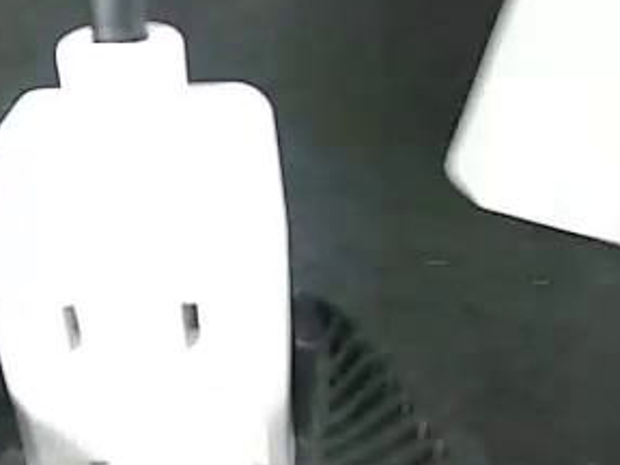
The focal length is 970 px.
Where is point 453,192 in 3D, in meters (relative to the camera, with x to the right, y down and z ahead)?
(0.025, -0.007, 0.175)

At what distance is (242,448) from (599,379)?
3.76 inches

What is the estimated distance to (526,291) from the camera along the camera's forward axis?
0.181m

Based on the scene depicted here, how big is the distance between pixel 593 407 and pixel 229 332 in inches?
4.00

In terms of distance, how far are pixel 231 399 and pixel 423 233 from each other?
74mm

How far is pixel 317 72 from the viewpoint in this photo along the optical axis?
0.167 meters

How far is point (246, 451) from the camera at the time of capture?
11.2cm

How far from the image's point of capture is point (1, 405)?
10.9 centimetres

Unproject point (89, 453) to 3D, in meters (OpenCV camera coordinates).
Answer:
(-0.025, 0.025, 0.111)

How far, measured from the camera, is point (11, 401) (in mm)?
111

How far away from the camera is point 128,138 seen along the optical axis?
103 millimetres

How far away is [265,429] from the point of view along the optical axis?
11.2 centimetres

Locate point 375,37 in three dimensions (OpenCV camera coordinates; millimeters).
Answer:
(11, -33, 165)

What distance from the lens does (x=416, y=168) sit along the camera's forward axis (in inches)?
6.81

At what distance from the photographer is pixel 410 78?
0.168 meters

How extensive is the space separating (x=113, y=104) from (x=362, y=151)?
0.075 metres
